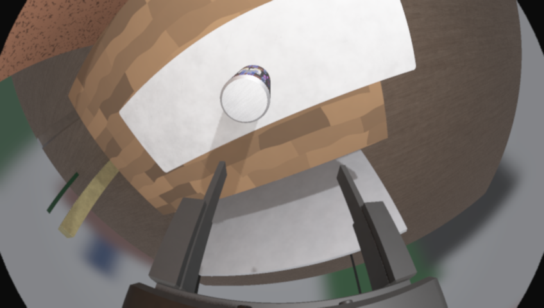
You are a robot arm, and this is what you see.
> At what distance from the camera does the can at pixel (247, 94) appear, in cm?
About 21.3 cm.
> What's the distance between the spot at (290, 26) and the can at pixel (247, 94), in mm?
It comes to 168 mm.
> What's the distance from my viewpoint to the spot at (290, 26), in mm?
Close to 259 mm.
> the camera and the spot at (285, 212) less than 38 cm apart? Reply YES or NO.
NO
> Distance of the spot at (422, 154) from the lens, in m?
It's 1.534 m away.
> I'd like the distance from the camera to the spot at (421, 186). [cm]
About 184.1 cm.
